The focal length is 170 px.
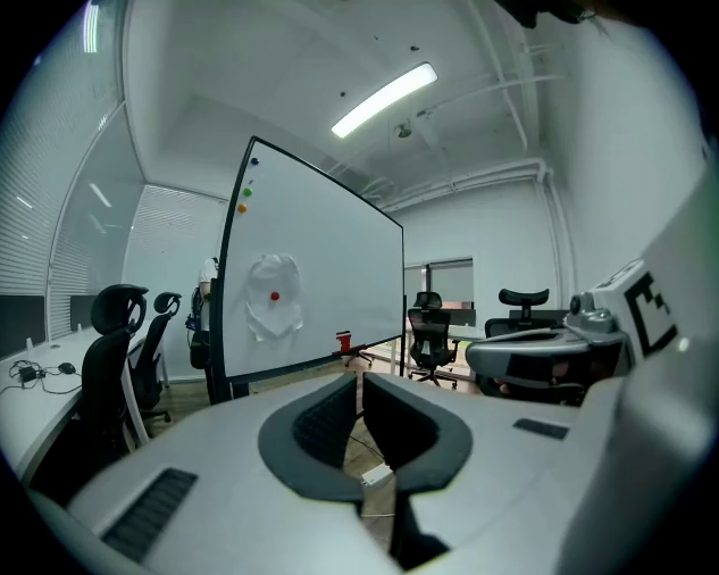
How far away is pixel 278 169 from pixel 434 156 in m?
2.857

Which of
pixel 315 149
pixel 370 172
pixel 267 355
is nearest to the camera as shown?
pixel 267 355

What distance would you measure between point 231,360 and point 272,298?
251 mm

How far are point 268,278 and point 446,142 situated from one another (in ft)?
10.192

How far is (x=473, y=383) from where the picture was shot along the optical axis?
1.908 meters

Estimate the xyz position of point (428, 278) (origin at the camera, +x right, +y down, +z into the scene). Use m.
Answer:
(1.161, -0.144, 2.757)

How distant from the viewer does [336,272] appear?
2.649 ft

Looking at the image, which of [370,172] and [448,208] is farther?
[370,172]

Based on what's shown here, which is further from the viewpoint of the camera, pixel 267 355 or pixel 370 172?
pixel 370 172

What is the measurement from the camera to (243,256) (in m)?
0.495

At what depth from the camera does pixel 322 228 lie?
0.745m

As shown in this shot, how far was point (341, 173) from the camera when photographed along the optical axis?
9.420ft

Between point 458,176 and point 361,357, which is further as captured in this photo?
point 361,357

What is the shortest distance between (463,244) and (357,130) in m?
2.377

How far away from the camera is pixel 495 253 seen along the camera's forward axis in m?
2.031

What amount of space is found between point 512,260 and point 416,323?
162.0 centimetres

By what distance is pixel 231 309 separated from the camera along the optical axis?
461 mm

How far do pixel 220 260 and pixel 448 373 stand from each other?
269.2cm

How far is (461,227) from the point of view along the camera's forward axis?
2378 mm

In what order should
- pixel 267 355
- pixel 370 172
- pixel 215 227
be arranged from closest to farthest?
1. pixel 267 355
2. pixel 215 227
3. pixel 370 172

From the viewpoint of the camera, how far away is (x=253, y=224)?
518mm

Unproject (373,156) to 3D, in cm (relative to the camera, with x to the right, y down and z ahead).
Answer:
(23.5, -221.5, 247.6)

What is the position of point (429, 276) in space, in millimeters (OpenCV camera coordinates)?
(1179, -182, 2750)
